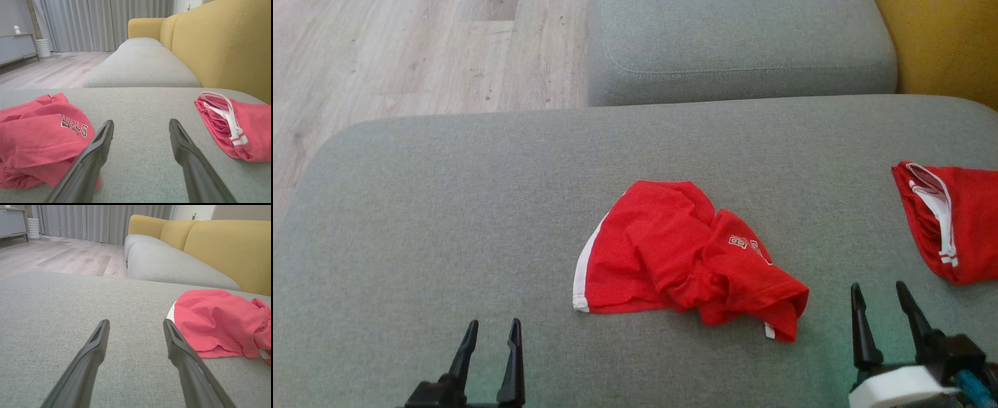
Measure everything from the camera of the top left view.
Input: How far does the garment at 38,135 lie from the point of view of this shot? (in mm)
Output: The garment at 38,135 is at a depth of 148 mm.
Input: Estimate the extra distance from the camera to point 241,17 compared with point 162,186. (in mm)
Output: The range offset of point 241,17 beyond point 162,186 is 305 mm.
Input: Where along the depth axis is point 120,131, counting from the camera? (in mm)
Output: Point 120,131 appears at a camera distance of 244 mm.
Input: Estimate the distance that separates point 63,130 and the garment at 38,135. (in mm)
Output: Point 63,130 and the garment at 38,135 are 25 mm apart.
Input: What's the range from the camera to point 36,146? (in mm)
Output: Measured from the camera, point 36,146 is 140 mm away.
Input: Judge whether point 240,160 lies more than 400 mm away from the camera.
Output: No.
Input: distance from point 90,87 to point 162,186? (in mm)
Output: Point 90,87 and point 162,186 sit about 560 mm from each other.
